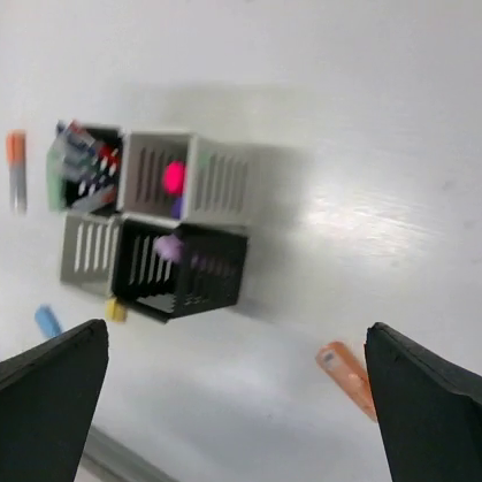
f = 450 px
Am I to the right of the orange marker near (x=336, y=359), meaning I should slide left?
1. Yes
2. No

2

how far forward along the gripper's pointing direction is the orange marker near (x=336, y=359) relative to the finger tips
1. 16.3 inches
2. 5.0 inches
3. 9.0 inches

2

